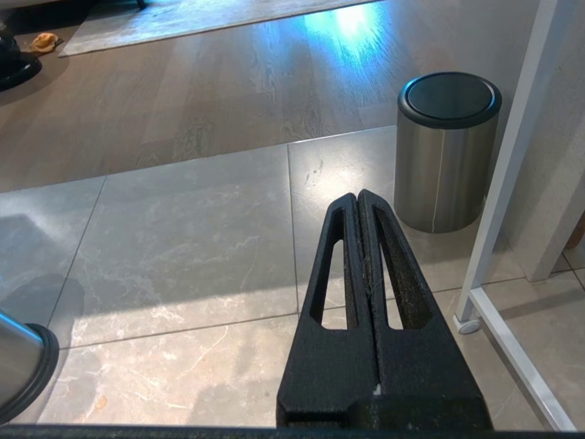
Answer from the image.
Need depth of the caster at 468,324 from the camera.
70.6 cm

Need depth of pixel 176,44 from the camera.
184.4 cm

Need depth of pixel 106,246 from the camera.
107.8 cm

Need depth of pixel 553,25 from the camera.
31.7 cm

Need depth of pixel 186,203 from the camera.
113.1 cm

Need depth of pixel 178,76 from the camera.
163.0 cm

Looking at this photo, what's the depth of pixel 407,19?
162.9 cm

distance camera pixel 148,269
99.7 cm

